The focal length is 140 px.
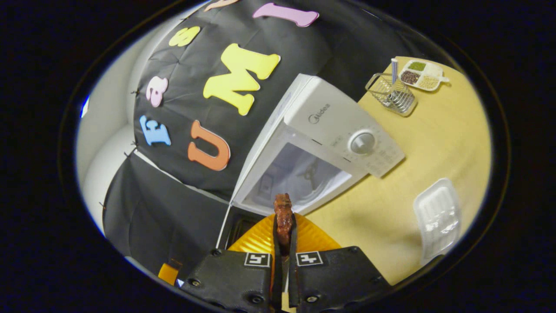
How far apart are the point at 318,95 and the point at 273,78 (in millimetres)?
483

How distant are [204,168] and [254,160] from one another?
784 mm

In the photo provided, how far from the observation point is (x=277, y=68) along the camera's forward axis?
47.7cm

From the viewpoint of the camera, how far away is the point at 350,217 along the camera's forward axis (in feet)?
1.01

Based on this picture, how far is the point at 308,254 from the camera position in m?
0.06

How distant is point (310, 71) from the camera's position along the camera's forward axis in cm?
46.3

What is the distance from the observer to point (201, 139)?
0.74m

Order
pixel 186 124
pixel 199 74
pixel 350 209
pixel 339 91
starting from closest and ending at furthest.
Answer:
pixel 339 91, pixel 350 209, pixel 199 74, pixel 186 124

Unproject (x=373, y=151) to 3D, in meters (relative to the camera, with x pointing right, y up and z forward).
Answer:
(0.160, 0.017, 0.197)

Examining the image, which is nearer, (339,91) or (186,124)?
(339,91)

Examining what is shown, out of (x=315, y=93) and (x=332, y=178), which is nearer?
(x=315, y=93)

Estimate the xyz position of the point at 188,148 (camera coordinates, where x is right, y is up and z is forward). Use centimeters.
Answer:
(-61.3, 8.5, 79.2)

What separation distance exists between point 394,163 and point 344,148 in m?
0.14

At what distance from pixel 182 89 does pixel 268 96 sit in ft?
1.69

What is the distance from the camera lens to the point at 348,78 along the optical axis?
45.2 cm

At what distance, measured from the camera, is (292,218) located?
11.7cm

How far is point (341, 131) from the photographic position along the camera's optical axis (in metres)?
0.18
